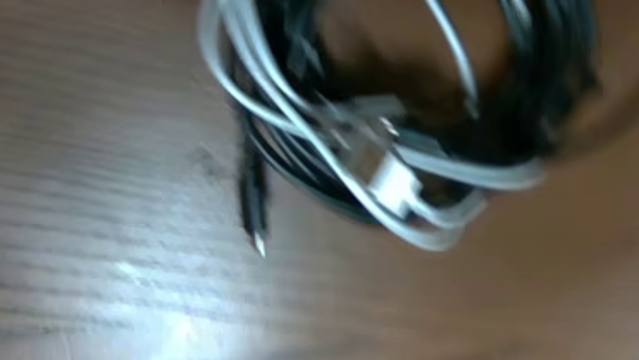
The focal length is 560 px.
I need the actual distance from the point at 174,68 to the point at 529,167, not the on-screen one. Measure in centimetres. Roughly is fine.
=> 13 centimetres.
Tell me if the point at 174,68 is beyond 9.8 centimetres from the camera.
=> Yep.
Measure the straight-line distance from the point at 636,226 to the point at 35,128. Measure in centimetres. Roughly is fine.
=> 24 centimetres.
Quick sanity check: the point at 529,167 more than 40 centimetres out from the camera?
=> Nope.
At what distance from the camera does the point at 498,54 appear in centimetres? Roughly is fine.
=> 20 centimetres.
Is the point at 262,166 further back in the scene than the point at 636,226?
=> Nope.
